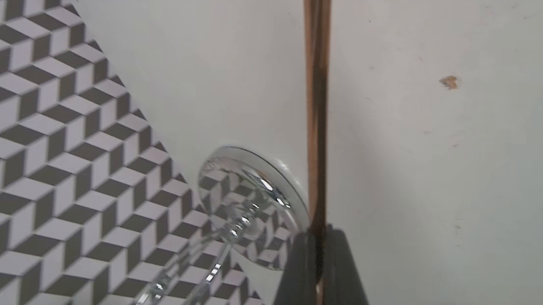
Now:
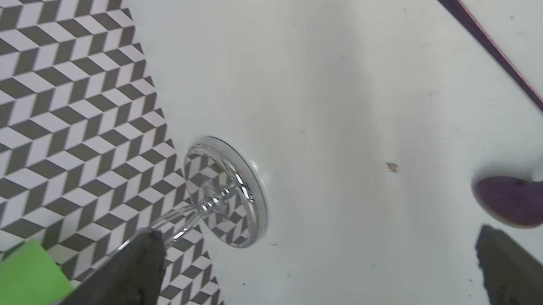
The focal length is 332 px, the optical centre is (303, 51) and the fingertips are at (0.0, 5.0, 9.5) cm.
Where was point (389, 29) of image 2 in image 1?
out of view
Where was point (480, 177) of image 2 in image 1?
out of view
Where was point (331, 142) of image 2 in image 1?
[361, 88]
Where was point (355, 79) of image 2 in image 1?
out of view
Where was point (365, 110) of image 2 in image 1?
[393, 23]
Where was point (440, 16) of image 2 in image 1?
out of view
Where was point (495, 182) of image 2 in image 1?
out of view
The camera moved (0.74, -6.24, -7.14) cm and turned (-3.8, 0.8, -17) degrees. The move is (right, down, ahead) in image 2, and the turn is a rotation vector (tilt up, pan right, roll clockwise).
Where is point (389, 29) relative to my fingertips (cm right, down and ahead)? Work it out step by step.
Match in image 1: out of view, so can't triangulate
Depth by eye ≈ 25.3 cm
Right of the camera = (x - centre x) × depth / focal length = (389 - 303) × 25.3 / 332 = 6.6 cm
Down from the camera = (y - centre y) × depth / focal length = (29 - 51) × 25.3 / 332 = -1.7 cm
From the fingertips = (right, down, depth) - fingertips = (6.6, -1.7, 25.3) - (0.0, 5.0, 9.5) = (6.6, -6.7, 15.8) cm
Between the fingers? no
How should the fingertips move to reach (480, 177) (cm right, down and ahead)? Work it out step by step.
Match in image 1: out of view, so can't triangulate
Depth by eye ≈ 24.3 cm
Right of the camera ≈ 12.9 cm
Down from the camera ≈ 8.5 cm
From the fingertips = (right, down, depth) - fingertips = (12.9, 8.5, 24.3) - (0.0, 5.0, 9.5) = (12.9, 3.5, 14.8) cm
Between the fingers? no
